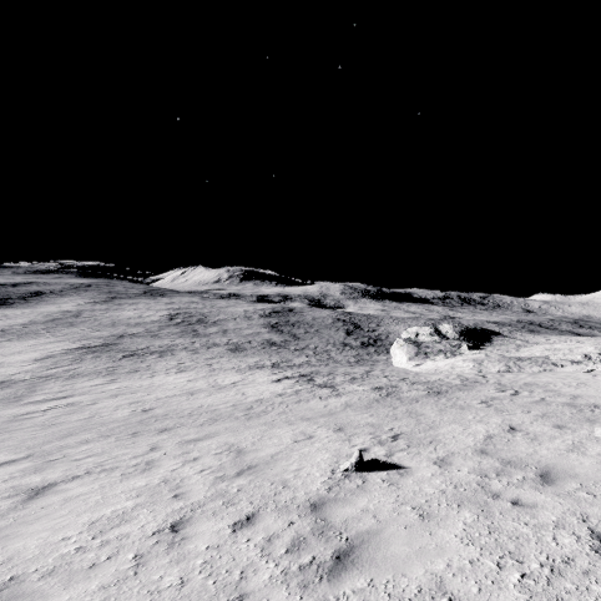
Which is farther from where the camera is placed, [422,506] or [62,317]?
[62,317]

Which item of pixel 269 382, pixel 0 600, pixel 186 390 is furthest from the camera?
pixel 269 382

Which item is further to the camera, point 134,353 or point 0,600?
point 134,353

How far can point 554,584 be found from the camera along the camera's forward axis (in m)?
3.80

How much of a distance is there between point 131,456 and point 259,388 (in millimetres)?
13240

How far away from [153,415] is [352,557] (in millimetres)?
13619

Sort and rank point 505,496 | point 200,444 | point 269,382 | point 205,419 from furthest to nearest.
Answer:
point 269,382 > point 205,419 > point 200,444 > point 505,496

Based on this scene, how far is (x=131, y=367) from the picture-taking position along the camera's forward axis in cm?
3962

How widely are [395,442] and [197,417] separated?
28.6 ft

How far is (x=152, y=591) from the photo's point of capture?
186 inches

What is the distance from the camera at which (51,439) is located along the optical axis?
13.7 metres

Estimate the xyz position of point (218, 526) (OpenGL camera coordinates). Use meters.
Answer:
(-1.21, -3.46, -6.21)

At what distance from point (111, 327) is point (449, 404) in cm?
6577

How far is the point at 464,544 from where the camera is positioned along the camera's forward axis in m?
4.79

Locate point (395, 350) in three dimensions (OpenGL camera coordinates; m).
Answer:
(11.27, -6.03, -45.57)

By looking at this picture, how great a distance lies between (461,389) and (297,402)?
7.96m

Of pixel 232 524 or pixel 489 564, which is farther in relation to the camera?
pixel 232 524

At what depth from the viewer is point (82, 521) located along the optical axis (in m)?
6.98

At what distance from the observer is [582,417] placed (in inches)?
414

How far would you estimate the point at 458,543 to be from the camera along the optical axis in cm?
484

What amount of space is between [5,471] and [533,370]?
3278cm

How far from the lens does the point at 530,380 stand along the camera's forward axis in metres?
20.4

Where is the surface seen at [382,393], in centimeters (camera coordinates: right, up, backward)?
(406, -460, -1917)
